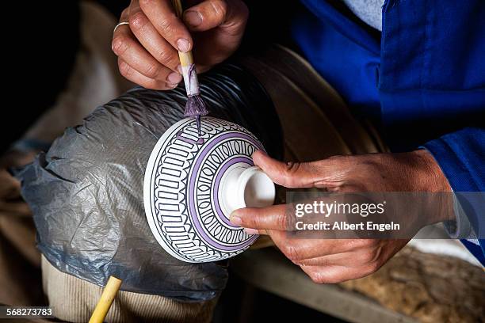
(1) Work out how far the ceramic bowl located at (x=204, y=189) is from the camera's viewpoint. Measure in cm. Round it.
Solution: Roughly 69 cm from the viewpoint.
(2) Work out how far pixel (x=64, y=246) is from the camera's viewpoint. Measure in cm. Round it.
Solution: Roughly 77 cm from the viewpoint.
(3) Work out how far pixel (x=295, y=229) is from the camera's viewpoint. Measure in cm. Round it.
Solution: Roughly 66 cm from the viewpoint.
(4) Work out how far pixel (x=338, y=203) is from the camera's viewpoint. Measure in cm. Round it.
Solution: Roughly 65 cm from the viewpoint.
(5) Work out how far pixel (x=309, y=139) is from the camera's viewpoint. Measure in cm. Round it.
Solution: Roughly 90 cm from the viewpoint.
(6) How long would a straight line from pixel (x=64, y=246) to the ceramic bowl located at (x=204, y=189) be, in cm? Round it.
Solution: 17 cm or so.
